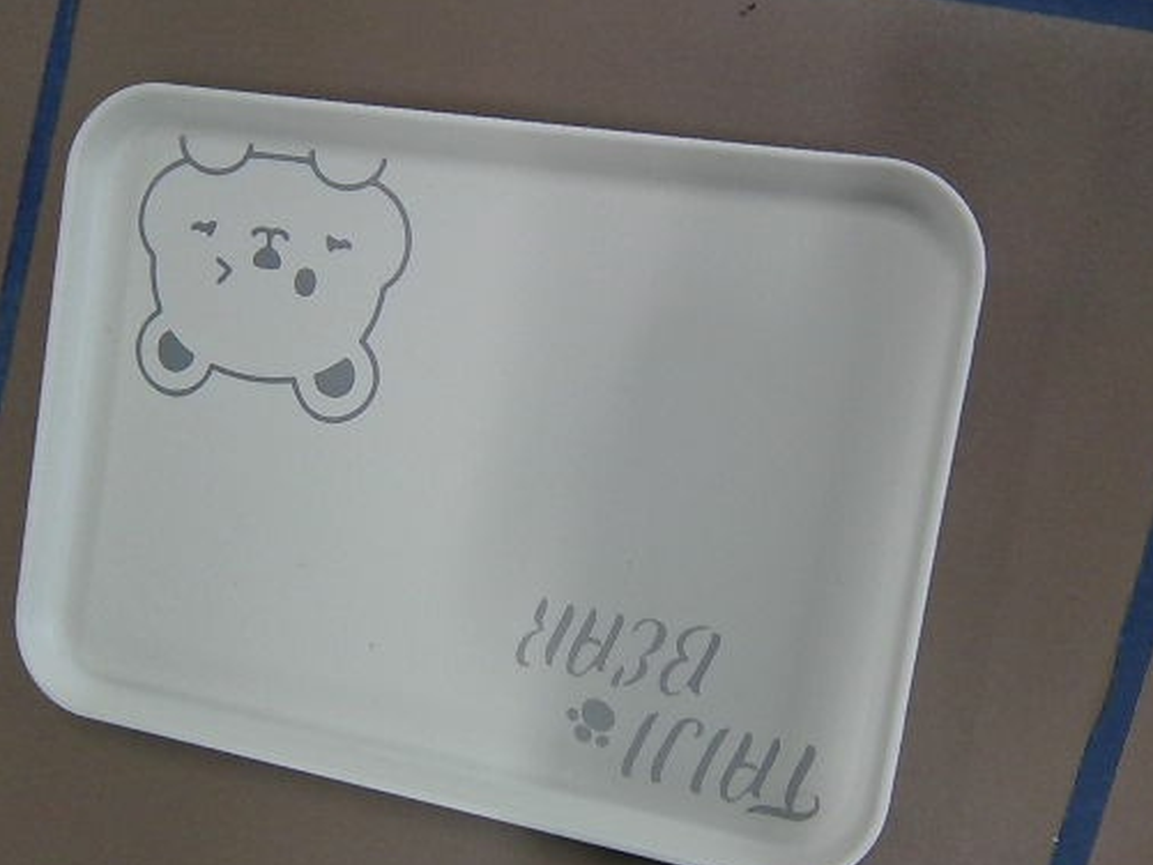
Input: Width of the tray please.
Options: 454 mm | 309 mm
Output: 309 mm
